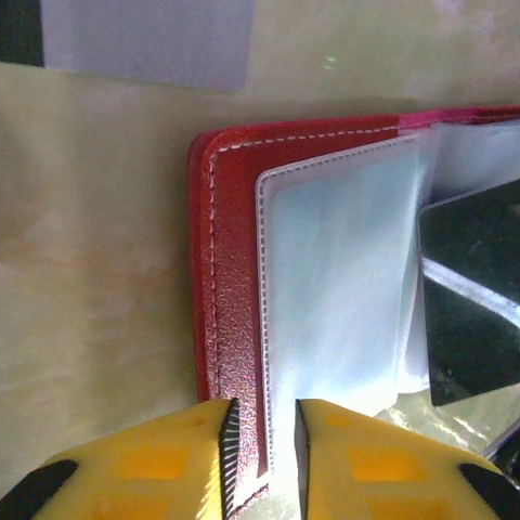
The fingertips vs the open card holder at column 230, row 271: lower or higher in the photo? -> lower
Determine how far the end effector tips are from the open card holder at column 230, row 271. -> 3.0 centimetres
